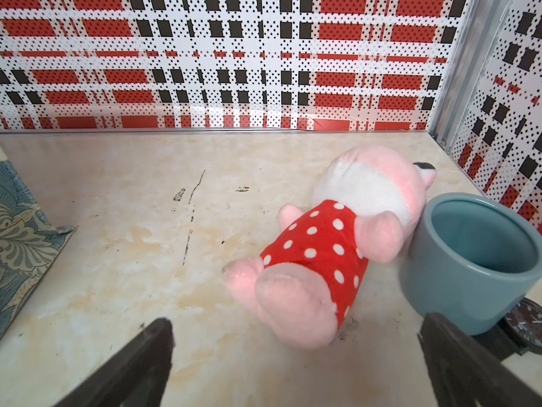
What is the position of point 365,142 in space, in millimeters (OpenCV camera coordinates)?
(176, -106, 459)

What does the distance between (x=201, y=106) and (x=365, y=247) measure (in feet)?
1.29

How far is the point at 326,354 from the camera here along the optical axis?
0.19 meters

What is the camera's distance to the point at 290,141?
47.2cm

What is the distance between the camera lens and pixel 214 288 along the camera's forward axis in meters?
0.24

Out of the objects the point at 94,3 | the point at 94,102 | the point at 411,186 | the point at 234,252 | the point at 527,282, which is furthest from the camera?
the point at 94,102

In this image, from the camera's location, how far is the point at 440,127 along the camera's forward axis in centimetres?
43.7

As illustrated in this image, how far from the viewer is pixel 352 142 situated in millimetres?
456

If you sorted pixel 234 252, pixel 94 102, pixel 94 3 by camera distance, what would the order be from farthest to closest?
pixel 94 102, pixel 94 3, pixel 234 252

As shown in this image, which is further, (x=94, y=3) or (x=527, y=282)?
(x=94, y=3)

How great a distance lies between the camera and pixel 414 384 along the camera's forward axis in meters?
0.17

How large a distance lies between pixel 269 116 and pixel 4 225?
362 mm

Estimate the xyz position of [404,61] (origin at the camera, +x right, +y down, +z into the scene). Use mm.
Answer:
(221, -218, 398)

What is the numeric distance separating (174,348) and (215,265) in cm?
7.4

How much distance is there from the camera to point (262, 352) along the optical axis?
0.646 ft

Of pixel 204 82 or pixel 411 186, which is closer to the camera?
pixel 411 186

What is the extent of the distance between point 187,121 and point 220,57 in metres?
0.13

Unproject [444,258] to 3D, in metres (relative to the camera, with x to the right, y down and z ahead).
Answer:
(0.115, 0.034, 0.163)

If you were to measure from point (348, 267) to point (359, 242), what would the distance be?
20 mm

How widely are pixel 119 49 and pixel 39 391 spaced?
1.389 feet

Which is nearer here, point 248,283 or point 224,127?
point 248,283

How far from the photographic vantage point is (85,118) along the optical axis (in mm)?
496

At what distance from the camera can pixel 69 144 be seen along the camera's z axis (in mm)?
484
